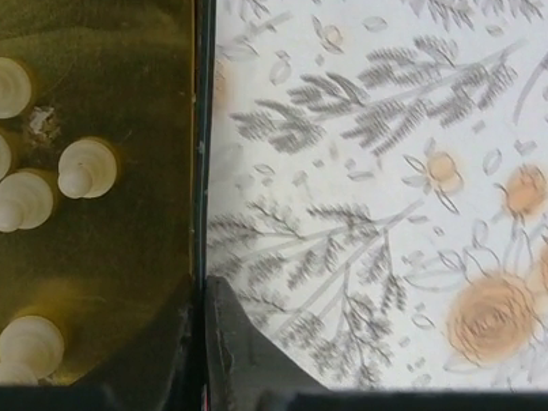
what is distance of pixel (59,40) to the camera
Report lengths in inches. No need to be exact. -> 6 in.
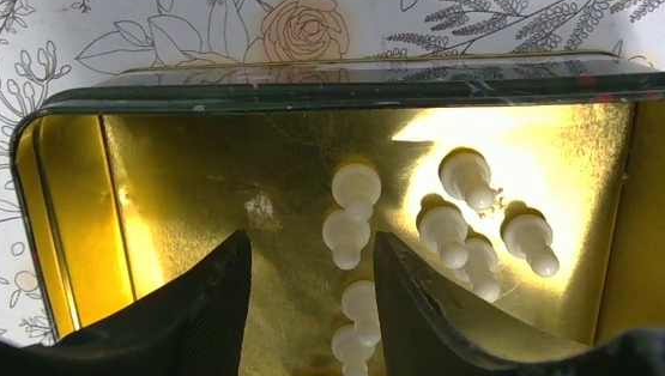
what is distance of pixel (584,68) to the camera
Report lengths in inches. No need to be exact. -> 6 in.
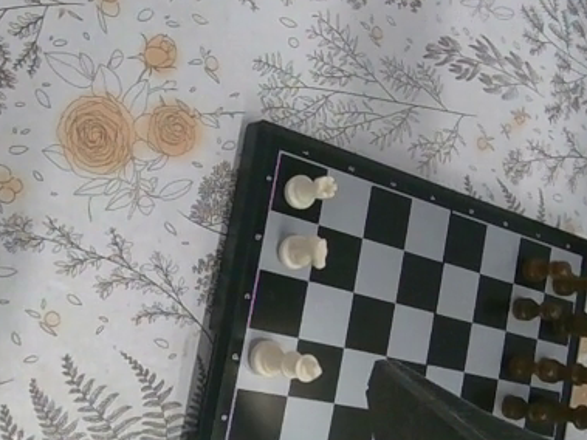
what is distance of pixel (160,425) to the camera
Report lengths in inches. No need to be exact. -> 13 in.
